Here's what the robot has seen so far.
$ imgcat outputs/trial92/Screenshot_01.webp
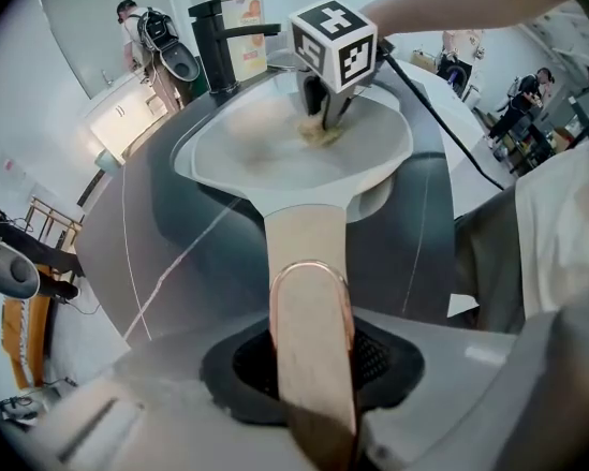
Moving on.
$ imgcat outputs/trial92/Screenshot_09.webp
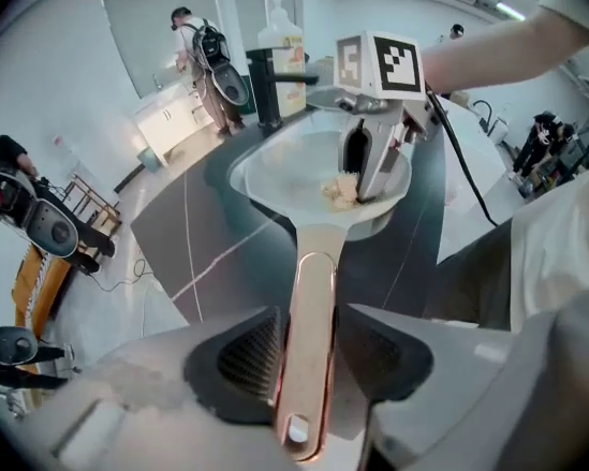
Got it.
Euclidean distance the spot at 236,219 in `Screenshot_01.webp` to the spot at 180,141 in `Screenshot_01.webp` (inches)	7.4
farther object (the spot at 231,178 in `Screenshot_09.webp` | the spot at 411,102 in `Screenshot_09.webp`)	spot at 231,178 in `Screenshot_09.webp`
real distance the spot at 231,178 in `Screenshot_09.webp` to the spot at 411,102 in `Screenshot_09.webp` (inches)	11.7
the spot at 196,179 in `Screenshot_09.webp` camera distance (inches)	11.5
